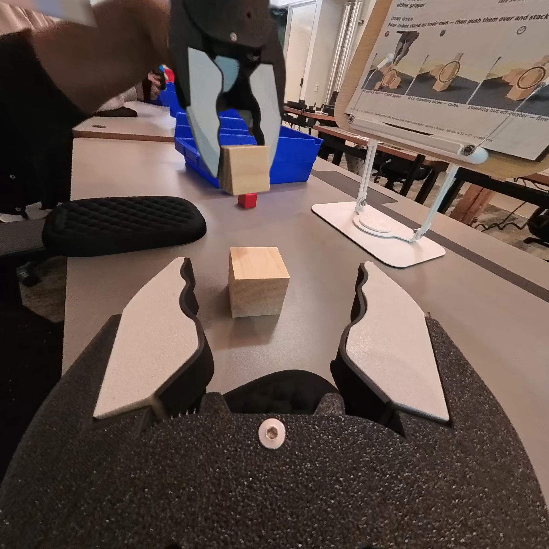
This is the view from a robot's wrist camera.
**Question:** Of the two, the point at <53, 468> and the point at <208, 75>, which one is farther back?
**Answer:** The point at <208, 75>

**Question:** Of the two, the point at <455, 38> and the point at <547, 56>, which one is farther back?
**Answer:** The point at <455, 38>

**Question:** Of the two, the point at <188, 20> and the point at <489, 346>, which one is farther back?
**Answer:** The point at <489, 346>

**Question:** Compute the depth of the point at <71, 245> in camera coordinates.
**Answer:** 0.252 m

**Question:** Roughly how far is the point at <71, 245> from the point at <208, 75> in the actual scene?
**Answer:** 0.222 m

